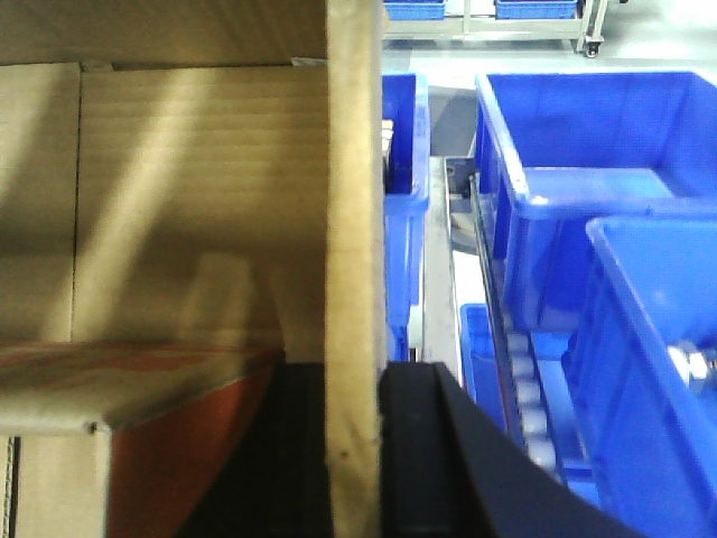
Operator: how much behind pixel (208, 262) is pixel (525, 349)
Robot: 33.8 cm
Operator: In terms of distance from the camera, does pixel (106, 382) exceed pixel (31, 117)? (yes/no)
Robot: no
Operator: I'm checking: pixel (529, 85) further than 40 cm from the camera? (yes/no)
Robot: yes
